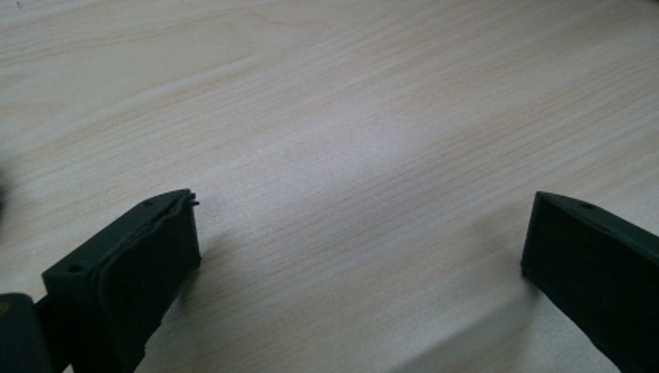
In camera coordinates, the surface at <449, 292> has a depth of 94 mm.
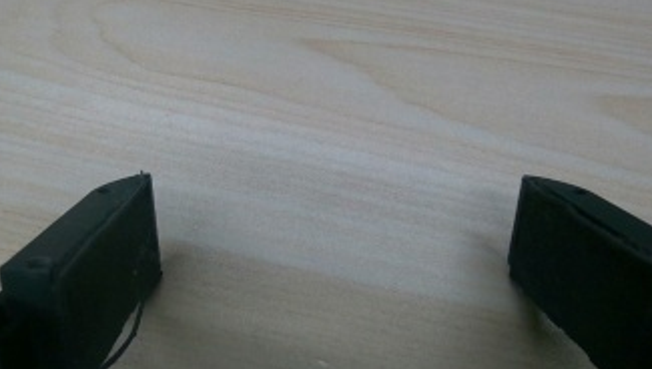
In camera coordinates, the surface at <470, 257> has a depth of 107 mm.
